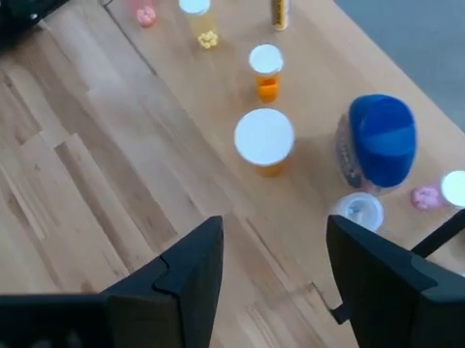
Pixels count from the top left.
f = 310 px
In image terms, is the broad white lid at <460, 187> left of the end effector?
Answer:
No.
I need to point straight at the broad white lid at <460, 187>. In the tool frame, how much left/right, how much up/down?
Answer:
Right 14.0 centimetres, down 3.1 centimetres.
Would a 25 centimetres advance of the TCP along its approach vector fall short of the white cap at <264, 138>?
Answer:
No.
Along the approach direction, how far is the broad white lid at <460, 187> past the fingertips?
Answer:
Approx. 11.0 centimetres.
